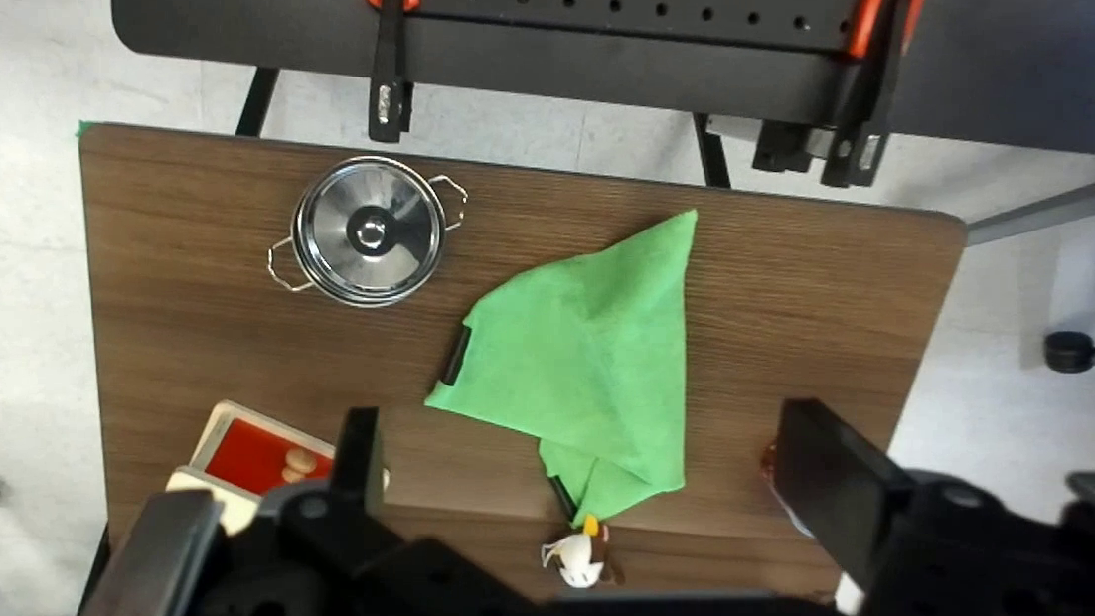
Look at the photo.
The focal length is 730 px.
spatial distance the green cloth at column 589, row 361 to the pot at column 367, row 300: 16.0 cm.
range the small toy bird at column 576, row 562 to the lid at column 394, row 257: 28.5 cm.
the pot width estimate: 9.4 cm.
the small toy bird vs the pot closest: The pot.
